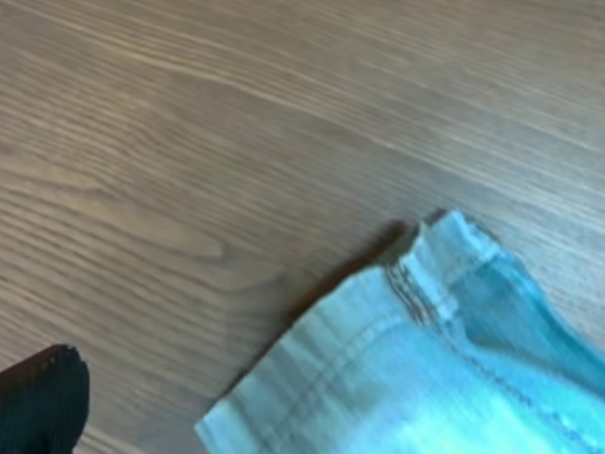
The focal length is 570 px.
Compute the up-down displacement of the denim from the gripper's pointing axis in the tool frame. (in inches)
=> Down 6.4in
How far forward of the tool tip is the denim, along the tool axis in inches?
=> 6.0in
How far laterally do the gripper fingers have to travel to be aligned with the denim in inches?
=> Right 1.5in
